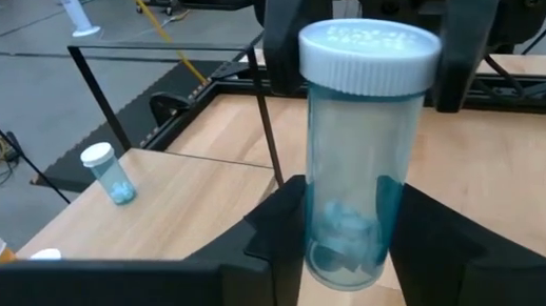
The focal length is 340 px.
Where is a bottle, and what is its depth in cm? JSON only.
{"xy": [99, 160], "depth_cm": 30.2}
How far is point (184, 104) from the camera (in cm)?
51.7
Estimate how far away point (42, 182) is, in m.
1.768
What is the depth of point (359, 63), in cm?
5.4
